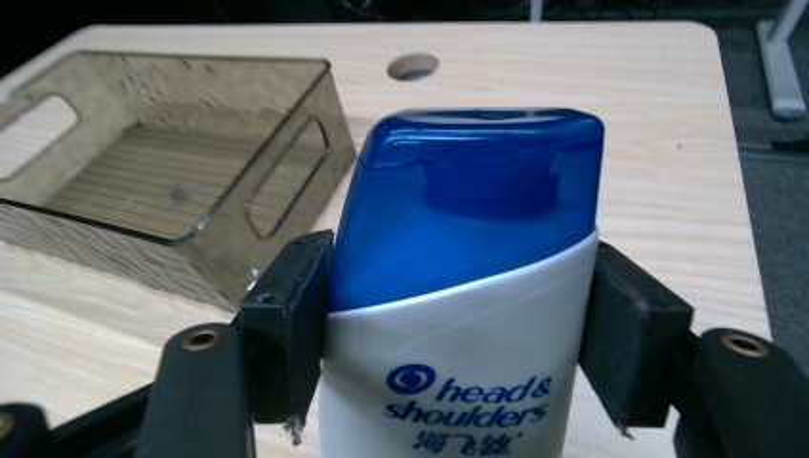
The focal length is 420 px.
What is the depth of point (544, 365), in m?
0.080
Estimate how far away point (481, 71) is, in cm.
36.7
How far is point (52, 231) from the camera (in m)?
0.245
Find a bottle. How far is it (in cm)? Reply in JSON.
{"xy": [464, 258], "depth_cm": 7.3}
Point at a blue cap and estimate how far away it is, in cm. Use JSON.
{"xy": [474, 199], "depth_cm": 7.2}
